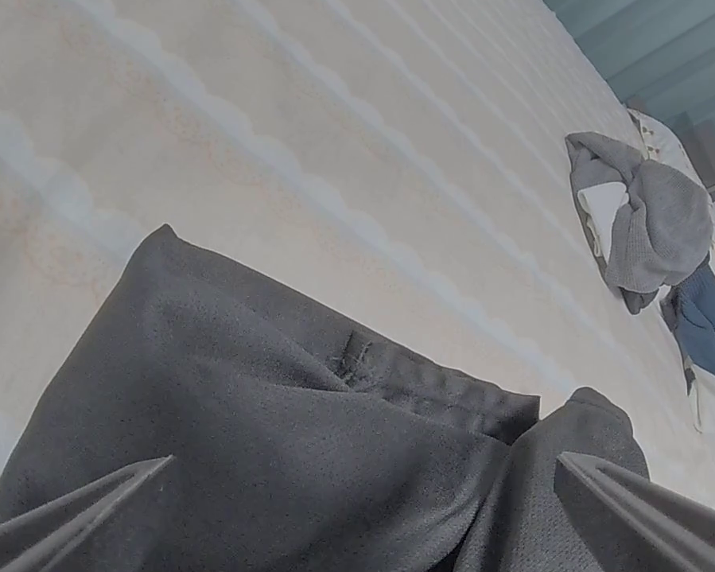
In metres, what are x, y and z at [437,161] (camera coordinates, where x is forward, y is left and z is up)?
(0.271, -0.054, 0.085)

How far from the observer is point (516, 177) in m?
0.345

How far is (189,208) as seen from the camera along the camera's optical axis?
0.502ft

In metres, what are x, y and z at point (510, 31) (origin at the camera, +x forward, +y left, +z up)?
(0.528, -0.228, 0.378)

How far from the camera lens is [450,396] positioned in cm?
19.0

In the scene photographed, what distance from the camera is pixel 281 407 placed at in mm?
128

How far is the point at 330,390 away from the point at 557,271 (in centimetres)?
26.8

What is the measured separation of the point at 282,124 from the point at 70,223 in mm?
112

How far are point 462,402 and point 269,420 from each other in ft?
0.346

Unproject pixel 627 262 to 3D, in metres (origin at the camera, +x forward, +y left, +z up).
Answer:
(0.382, -0.282, 0.022)

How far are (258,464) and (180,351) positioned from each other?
0.041 m

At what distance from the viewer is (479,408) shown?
20.1 centimetres

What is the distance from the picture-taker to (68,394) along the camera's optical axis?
3.87 inches

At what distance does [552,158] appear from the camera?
42.5 centimetres

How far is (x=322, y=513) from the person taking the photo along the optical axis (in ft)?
0.405

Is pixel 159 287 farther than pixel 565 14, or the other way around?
pixel 565 14

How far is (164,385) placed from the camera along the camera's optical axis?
0.111 meters

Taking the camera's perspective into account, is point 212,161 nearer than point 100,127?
No

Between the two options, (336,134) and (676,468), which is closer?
(336,134)

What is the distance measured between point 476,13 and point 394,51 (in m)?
0.268

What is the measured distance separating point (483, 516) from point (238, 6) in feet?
0.947

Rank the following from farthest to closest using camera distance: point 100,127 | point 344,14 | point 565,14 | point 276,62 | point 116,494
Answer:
point 565,14
point 344,14
point 276,62
point 100,127
point 116,494

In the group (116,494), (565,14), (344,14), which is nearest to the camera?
(116,494)
